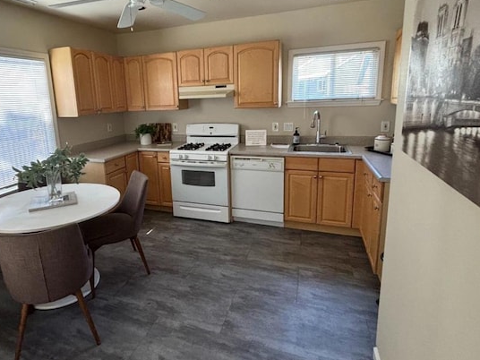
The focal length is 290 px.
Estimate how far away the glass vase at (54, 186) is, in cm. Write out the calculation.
Edges: (53, 168), (56, 201)
Real size ≈ 26.7 cm
Apparent size = sqrt((56 - 53)^2 + (201 - 168)^2) = 33 px
Depth = focal length * real size / apparent size = 290 * 26.7 / 33 = 234.6 cm
